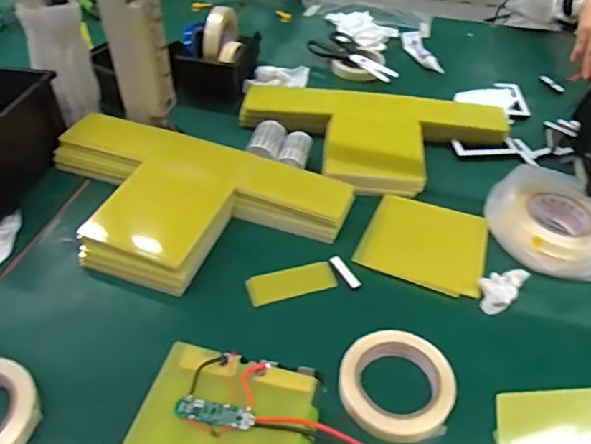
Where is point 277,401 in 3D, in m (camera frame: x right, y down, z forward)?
(-0.015, 0.153, 0.457)

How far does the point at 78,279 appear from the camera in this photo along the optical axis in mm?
639

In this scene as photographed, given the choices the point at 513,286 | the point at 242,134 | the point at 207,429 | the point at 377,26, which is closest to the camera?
the point at 207,429

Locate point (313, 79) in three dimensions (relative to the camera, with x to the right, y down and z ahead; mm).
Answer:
(36, -271, 995)

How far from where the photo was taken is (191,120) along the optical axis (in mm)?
841

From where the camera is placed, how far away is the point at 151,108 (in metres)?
0.791

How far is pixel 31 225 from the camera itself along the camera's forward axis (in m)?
0.701

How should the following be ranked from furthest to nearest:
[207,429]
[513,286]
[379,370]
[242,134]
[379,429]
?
[242,134] > [513,286] > [379,370] > [379,429] > [207,429]

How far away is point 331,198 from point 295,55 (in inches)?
24.66

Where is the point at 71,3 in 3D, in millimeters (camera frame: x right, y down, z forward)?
(-304, -296, 720)

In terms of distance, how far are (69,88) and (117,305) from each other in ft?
1.246

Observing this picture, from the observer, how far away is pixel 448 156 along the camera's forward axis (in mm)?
814

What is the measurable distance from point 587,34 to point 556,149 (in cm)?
31.1

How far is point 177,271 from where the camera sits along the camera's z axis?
24.26 inches

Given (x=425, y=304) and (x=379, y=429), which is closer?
(x=379, y=429)

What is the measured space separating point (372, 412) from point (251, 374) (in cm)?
13.1

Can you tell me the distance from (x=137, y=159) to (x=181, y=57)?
222 mm

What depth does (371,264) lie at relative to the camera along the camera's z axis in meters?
0.656

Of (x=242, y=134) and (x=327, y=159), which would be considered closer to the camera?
(x=327, y=159)

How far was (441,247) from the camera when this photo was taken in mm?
668

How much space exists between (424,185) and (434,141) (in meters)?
0.123

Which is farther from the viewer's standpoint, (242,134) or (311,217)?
(242,134)

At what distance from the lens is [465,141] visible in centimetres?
83.2
